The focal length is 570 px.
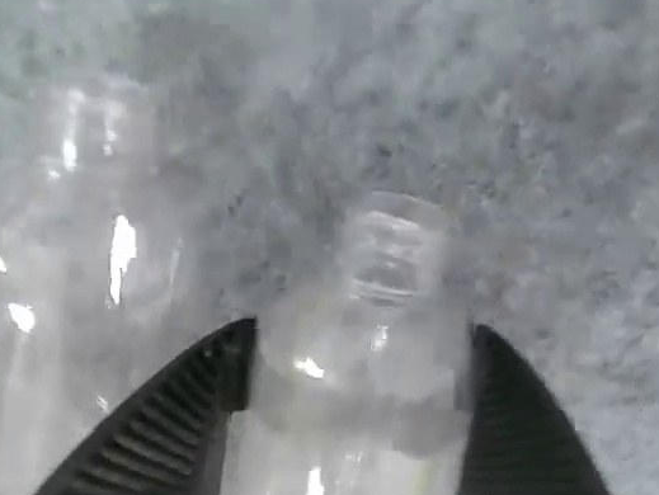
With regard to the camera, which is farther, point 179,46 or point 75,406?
point 75,406

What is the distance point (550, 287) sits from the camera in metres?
0.127

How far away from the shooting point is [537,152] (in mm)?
115

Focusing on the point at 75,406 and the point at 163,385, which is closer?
the point at 163,385

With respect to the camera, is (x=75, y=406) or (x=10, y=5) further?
(x=75, y=406)

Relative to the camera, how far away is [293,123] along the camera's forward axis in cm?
11.2

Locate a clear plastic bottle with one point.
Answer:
(367, 286)

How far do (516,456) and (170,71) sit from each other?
91mm

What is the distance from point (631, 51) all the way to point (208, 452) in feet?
0.342

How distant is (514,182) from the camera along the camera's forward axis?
117mm

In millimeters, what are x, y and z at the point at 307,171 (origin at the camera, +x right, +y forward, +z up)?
(-4, 116, 15)

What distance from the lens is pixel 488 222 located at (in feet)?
0.395

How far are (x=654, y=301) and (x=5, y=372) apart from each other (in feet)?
0.490

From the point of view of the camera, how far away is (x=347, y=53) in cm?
10.8

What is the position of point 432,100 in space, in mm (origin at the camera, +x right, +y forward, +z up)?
(20, 111, 28)

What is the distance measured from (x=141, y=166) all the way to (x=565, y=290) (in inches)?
3.70

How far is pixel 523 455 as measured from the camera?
0.091 m

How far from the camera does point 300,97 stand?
0.362 feet
